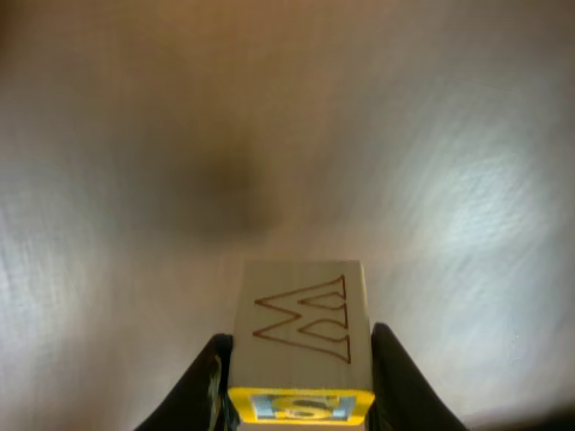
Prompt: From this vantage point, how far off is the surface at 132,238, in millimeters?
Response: 125 millimeters

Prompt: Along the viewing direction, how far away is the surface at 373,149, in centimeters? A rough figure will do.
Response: 12 centimeters

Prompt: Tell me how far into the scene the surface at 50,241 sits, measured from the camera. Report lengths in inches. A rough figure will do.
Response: 5 inches

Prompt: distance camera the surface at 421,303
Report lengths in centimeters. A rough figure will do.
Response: 16 centimeters

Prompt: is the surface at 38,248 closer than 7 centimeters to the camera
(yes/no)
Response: No

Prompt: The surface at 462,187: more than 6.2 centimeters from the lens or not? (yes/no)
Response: Yes

